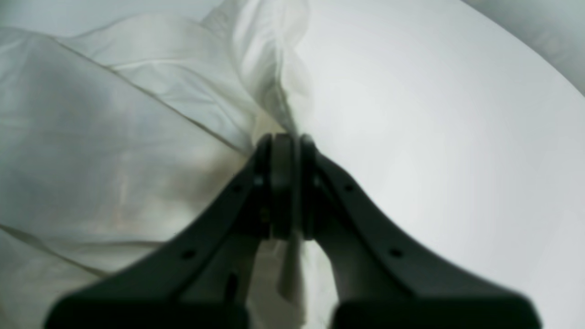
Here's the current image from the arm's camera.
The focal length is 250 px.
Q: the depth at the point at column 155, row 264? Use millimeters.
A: About 55 millimeters
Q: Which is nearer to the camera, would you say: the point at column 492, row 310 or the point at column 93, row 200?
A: The point at column 492, row 310
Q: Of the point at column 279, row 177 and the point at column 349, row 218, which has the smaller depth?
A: The point at column 349, row 218
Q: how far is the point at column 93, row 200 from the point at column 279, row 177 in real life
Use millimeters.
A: About 192 millimeters
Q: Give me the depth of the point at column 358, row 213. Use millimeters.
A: About 72 millimeters
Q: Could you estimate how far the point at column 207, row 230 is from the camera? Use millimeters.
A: About 67 millimeters
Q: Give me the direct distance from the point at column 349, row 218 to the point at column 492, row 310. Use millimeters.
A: About 36 millimeters
